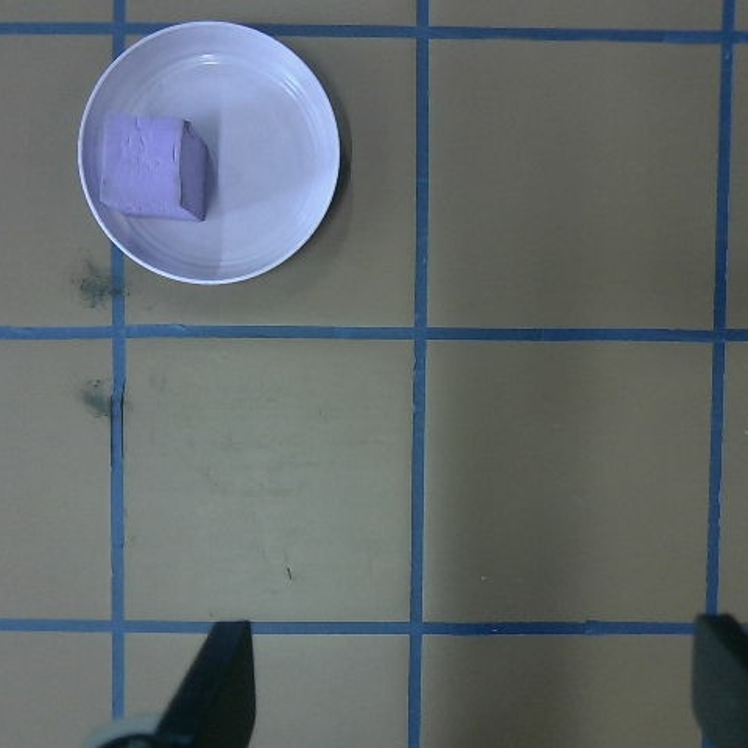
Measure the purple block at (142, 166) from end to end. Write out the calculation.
Physical span ≈ 7.2 cm
Edges: (101, 164), (204, 170)
Apparent span = √((204 − 101)² + (170 − 164)²) = 103 px
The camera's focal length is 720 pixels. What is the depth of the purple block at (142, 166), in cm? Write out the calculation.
Depth = focal length × physical span / apparent span = 720 × 7.2 / 103 = 50.3 cm
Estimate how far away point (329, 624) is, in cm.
58.3
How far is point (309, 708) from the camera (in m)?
0.584
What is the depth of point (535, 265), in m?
0.577
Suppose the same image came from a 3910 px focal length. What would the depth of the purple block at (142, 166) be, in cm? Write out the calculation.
Depth = focal length × physical span / apparent span = 3910 × 7.2 / 103 = 273.3 cm
